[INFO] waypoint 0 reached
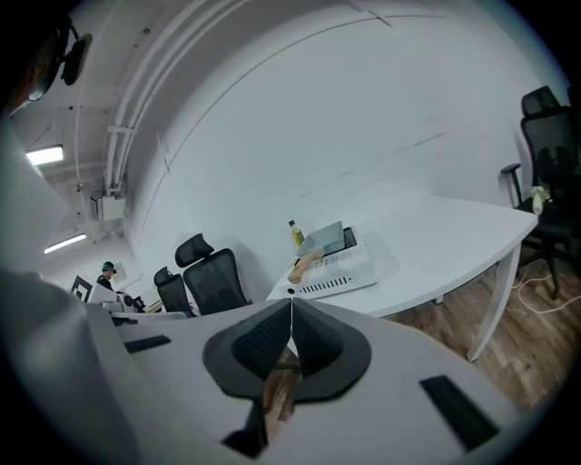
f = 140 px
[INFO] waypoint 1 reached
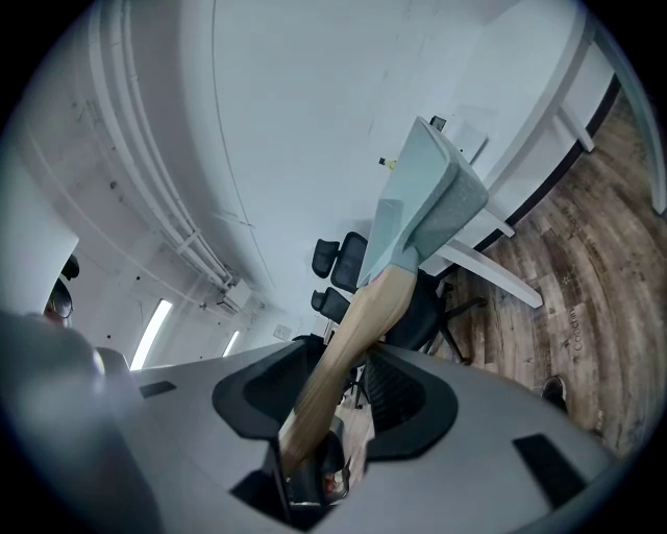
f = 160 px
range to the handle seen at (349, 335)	3.8 in.
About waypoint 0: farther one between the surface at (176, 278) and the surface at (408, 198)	The surface at (176, 278).
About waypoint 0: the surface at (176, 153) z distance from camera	44.2 in.
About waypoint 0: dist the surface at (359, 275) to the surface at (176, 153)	75.9 in.
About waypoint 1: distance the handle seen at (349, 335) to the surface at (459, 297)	53.5 in.
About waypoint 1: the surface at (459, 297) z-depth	40.3 in.
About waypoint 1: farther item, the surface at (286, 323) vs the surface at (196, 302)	The surface at (286, 323).
